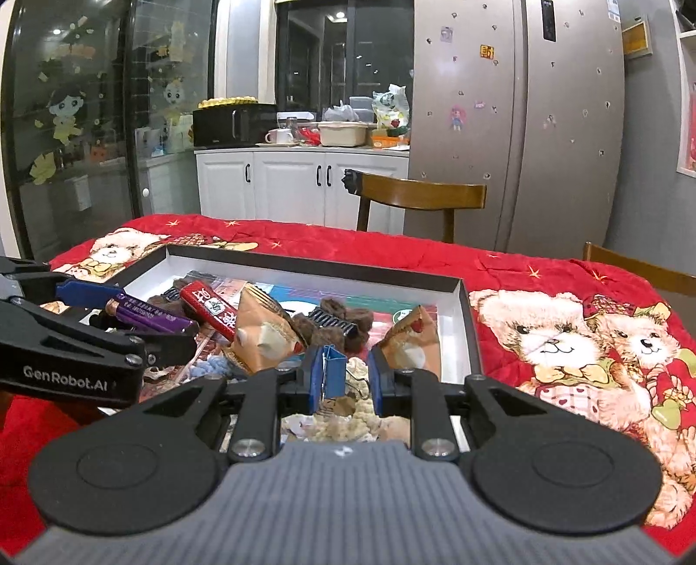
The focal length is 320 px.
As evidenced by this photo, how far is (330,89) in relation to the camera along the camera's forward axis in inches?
76.44

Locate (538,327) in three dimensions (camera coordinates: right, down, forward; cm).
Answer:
(18.8, 4.9, 27.1)

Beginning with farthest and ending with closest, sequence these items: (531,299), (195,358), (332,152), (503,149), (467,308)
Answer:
(332,152) > (503,149) > (531,299) > (467,308) > (195,358)

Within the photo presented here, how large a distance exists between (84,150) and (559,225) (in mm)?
2266

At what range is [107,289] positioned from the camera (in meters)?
0.191

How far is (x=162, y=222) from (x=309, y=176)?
1.249m

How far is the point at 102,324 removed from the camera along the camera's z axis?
188 mm

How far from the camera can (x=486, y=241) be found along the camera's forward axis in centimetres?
125.7

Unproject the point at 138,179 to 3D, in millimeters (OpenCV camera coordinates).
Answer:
(-1207, -568, 1570)

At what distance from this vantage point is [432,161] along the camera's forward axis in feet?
3.888

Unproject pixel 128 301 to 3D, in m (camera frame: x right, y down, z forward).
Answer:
(-0.150, 0.018, 0.190)

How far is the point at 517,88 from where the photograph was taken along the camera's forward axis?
951 millimetres

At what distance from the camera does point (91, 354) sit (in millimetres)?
91

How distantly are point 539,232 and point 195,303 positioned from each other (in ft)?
4.346

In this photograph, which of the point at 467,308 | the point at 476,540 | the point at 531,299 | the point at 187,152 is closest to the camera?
the point at 476,540

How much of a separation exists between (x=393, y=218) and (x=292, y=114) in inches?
38.97

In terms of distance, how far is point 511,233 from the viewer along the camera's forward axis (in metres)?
1.204

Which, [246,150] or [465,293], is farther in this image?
[246,150]

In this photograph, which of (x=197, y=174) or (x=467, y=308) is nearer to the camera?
(x=467, y=308)

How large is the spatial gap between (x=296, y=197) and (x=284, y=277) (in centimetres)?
154.5

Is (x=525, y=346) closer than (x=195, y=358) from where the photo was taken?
No

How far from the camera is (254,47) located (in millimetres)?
1815

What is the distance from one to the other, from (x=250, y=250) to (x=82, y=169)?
60.02 inches
